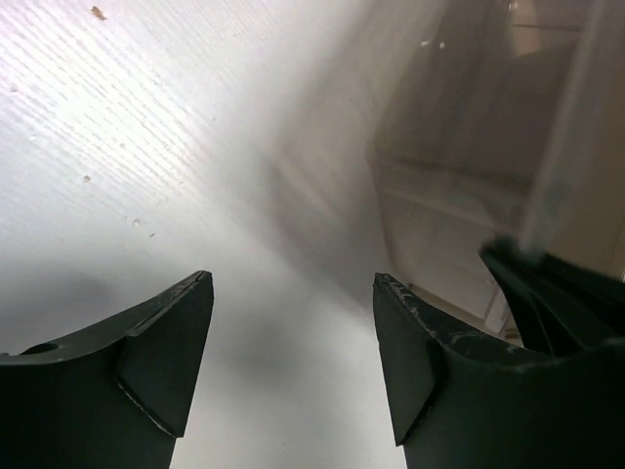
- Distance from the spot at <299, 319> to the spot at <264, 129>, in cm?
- Somewhere around 15.7 cm.
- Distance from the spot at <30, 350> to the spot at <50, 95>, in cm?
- Somewhere around 14.4 cm.
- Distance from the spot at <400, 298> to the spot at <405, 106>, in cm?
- Somewhere around 30.9 cm.
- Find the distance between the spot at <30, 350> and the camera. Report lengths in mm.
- It's 83 mm away.
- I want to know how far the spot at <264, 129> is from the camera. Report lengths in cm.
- Estimated at 26.4 cm.
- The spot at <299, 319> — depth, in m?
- Around 0.324 m.
